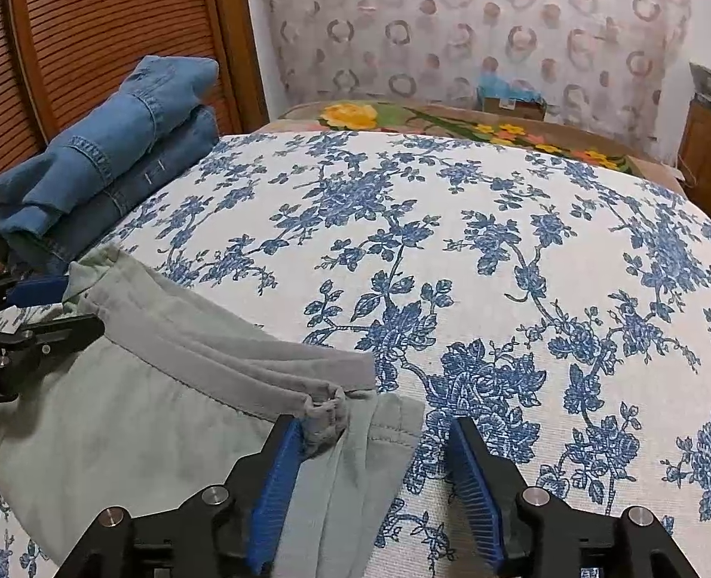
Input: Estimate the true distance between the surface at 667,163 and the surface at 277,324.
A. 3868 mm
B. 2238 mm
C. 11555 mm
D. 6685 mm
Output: B
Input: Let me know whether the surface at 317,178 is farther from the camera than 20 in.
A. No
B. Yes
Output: A
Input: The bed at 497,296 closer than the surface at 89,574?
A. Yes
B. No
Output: B
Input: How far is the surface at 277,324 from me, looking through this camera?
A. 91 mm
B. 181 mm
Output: B
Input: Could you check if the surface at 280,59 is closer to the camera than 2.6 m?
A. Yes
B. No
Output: A
